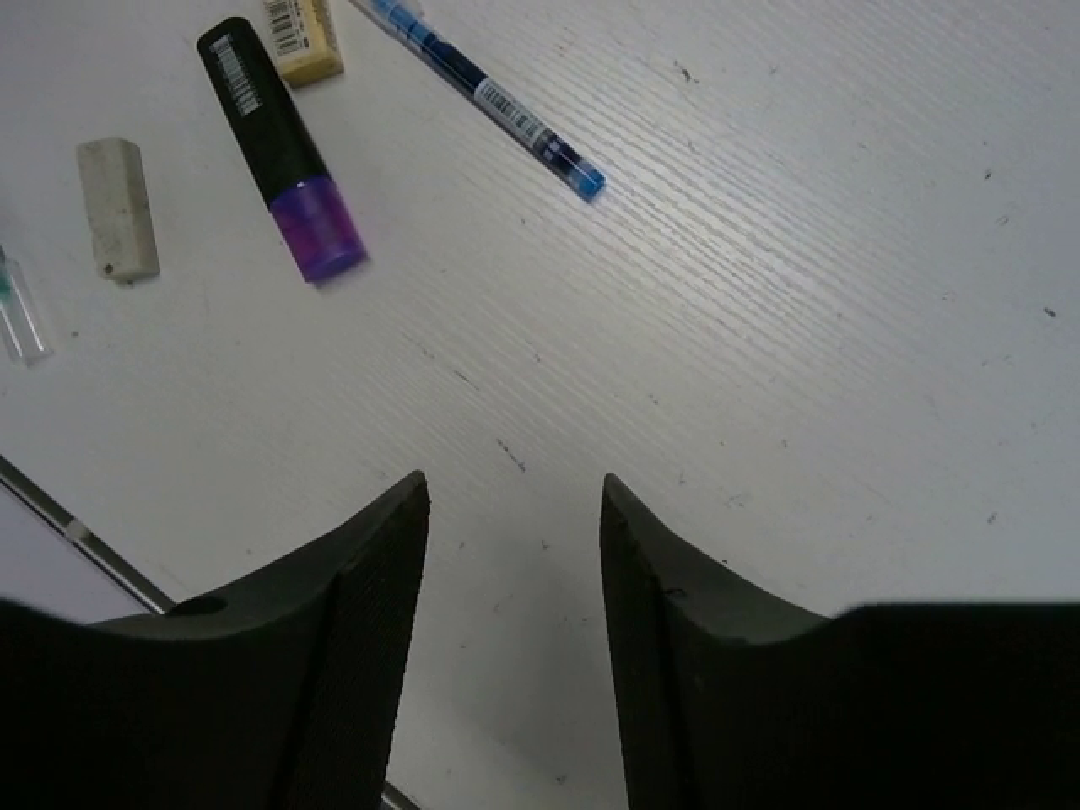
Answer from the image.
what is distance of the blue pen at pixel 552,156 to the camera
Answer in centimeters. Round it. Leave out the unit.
24
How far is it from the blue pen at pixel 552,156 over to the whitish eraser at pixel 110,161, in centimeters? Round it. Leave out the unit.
18
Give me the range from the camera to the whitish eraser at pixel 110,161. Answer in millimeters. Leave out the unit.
263
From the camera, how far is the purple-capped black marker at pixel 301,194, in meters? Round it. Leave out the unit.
0.25
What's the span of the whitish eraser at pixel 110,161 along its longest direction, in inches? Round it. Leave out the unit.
2
